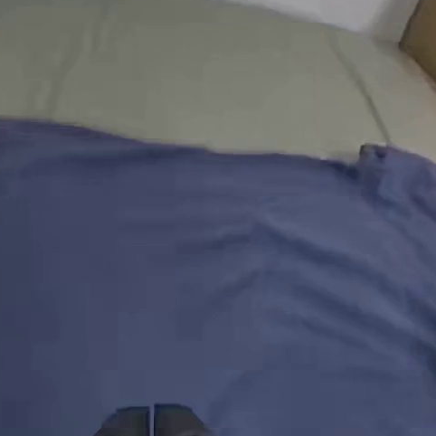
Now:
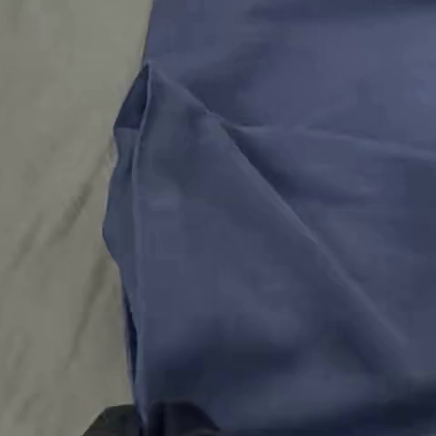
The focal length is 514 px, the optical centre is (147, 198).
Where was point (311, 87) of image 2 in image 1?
[55, 212]
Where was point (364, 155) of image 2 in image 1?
[78, 244]
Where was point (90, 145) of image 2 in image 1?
out of view
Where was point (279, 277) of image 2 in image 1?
[21, 298]
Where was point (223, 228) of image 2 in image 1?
out of view
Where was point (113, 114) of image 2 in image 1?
out of view
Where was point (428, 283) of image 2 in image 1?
[107, 305]
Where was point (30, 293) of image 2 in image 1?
out of view
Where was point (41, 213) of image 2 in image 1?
out of view
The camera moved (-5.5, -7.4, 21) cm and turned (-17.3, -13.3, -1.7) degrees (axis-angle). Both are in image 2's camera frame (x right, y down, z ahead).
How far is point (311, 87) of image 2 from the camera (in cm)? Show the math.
Match in image 1: (55, 212)
Lens distortion: too large to triangulate
Depth ~ 24.0 cm
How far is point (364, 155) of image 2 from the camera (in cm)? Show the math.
Match in image 1: (78, 244)
Lens distortion: too large to triangulate
Depth ~ 22.1 cm
